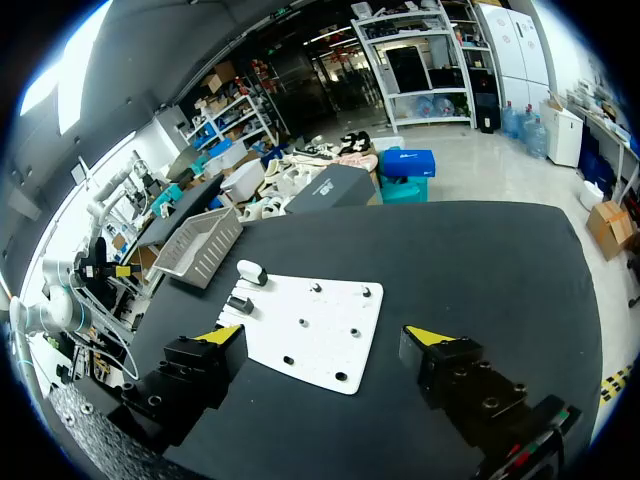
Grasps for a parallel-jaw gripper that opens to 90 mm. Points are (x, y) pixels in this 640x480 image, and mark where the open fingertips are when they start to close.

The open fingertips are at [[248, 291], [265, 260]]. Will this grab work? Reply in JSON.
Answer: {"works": true}

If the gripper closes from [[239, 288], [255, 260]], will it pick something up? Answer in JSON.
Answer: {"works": true}

